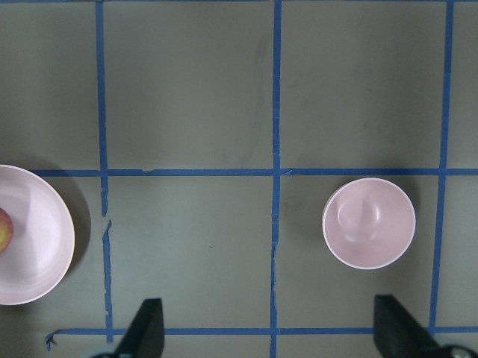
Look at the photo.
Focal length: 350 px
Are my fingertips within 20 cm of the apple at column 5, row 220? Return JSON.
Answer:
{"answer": false}
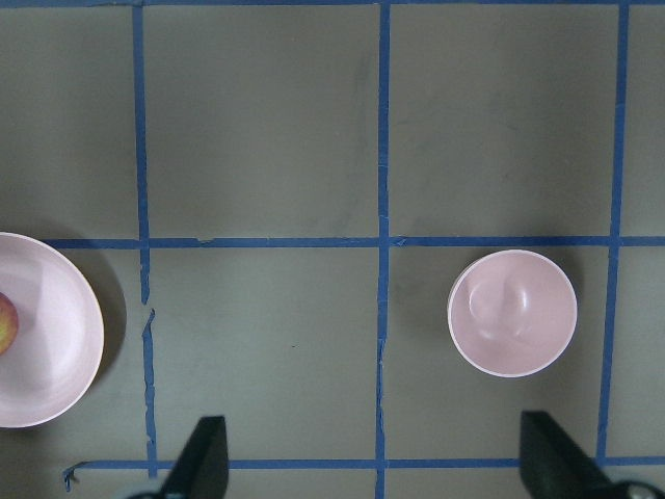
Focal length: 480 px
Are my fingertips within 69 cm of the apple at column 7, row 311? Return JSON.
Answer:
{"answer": true}
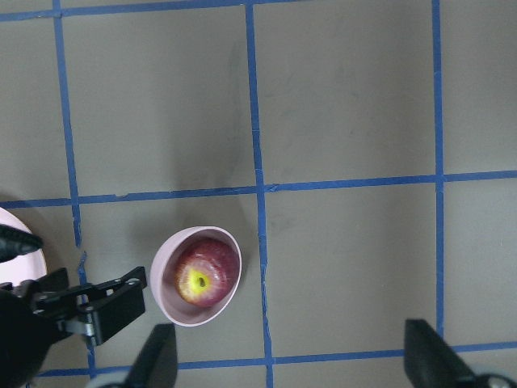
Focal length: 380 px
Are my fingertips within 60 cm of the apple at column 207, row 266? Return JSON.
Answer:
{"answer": true}
